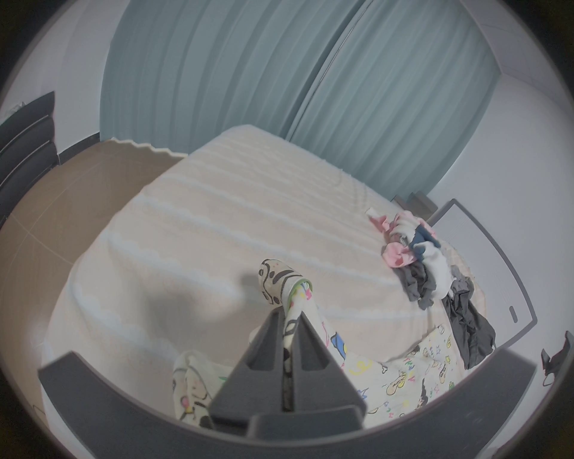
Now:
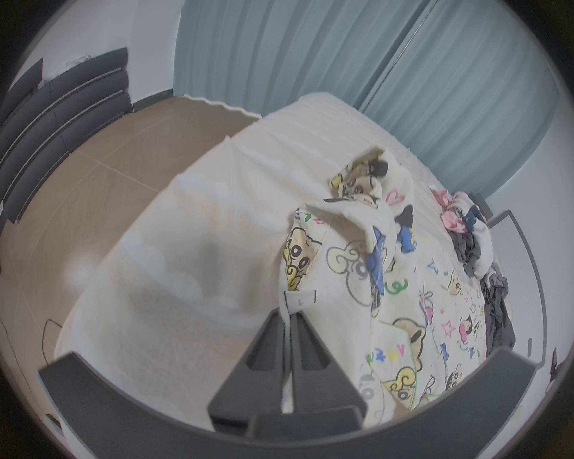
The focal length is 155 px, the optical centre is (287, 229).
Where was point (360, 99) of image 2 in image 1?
[288, 124]
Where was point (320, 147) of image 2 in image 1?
[187, 240]
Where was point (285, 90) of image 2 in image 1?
[210, 124]
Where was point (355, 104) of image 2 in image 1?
[282, 130]
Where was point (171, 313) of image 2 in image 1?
moved
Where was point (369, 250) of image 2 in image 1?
moved
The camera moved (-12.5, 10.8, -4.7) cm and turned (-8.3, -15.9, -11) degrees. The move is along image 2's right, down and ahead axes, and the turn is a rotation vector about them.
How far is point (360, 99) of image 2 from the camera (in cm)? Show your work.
In image 1: (288, 124)
Lens distortion: too large to triangulate
Depth ≈ 83.2 cm
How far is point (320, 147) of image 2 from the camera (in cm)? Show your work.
In image 1: (187, 240)
Lens distortion: too large to triangulate
Depth ≈ 24.1 cm
